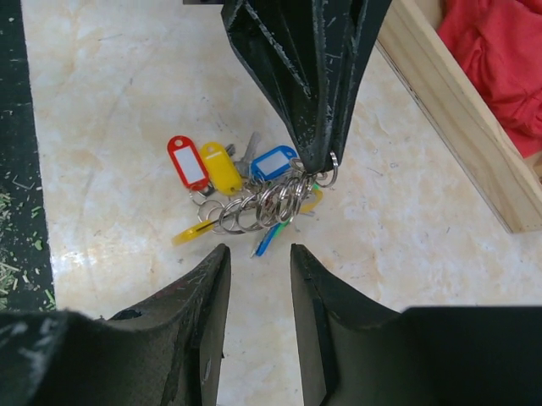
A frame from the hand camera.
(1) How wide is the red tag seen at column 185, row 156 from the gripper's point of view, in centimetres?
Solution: Approximately 2.1 centimetres.
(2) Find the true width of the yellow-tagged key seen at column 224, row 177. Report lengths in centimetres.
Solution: 2.2 centimetres wide.
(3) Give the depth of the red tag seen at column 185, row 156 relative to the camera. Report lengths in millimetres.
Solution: It's roughly 270 millimetres from the lens.
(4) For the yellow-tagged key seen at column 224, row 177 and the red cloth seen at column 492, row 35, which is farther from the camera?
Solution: The red cloth is the farther one.
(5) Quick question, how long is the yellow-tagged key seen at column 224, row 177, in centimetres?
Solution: It's 4.9 centimetres long.
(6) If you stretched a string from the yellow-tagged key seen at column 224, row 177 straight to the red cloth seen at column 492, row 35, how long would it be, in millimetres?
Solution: Around 305 millimetres.
